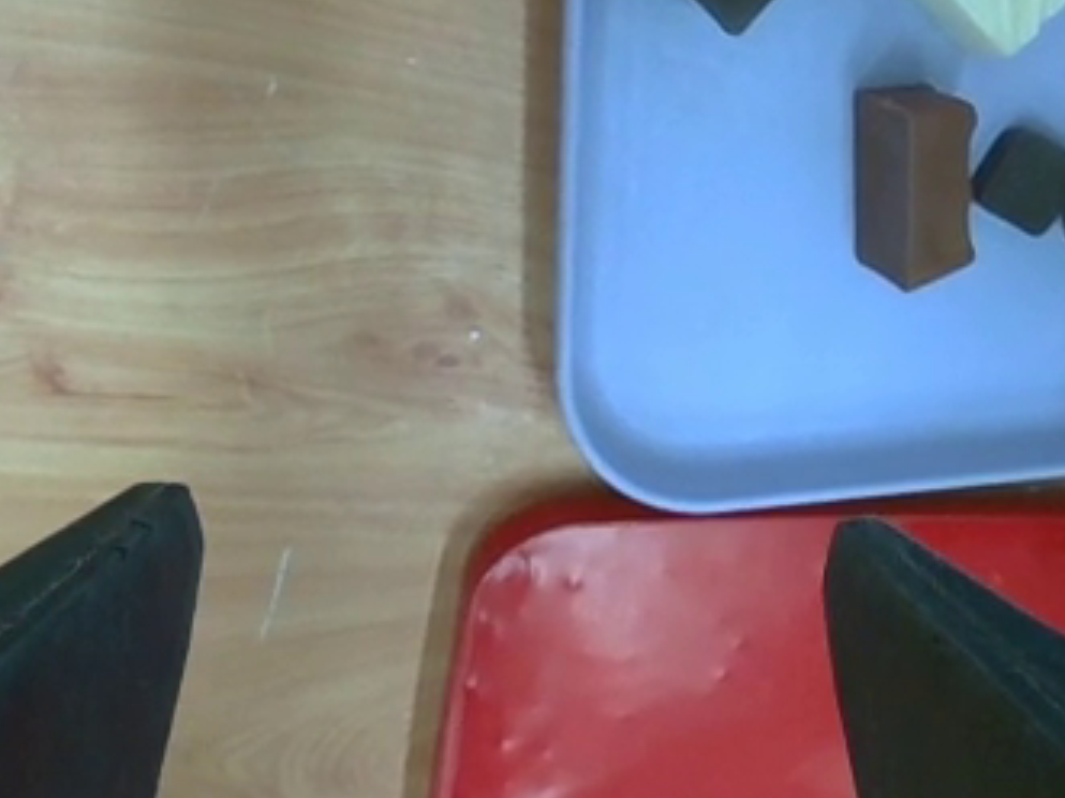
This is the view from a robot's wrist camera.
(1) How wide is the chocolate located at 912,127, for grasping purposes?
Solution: 0.9 inches
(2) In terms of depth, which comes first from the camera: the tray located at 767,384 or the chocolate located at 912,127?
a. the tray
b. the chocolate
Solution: b
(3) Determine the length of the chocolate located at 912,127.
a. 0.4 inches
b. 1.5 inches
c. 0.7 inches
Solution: b
